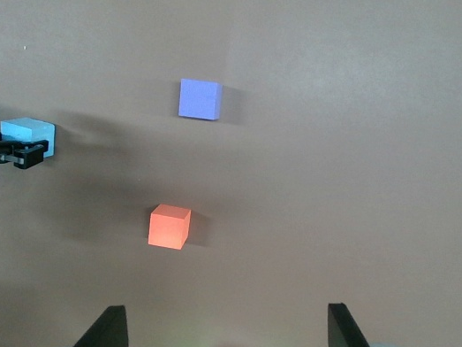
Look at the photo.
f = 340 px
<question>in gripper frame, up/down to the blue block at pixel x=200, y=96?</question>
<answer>Up by 15.8cm</answer>
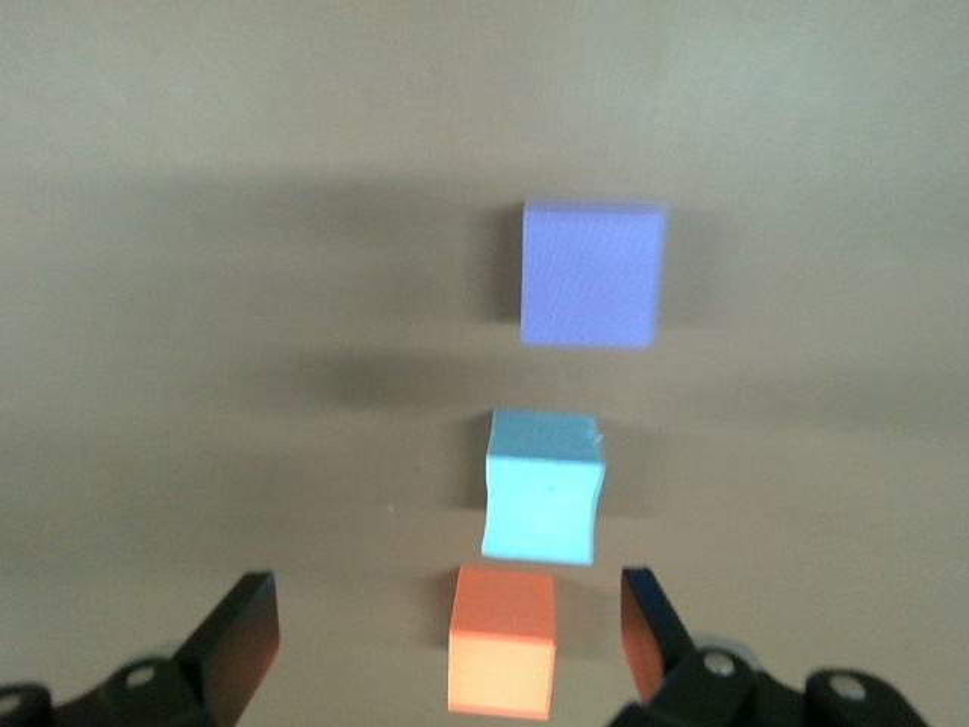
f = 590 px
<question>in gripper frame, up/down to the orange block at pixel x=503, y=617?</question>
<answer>Down by 12.2cm</answer>
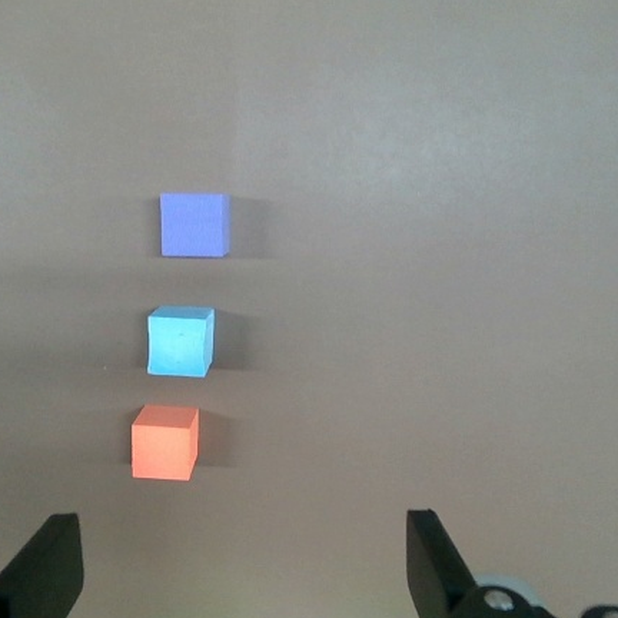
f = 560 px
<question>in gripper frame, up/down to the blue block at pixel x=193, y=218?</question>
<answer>Up by 11.3cm</answer>
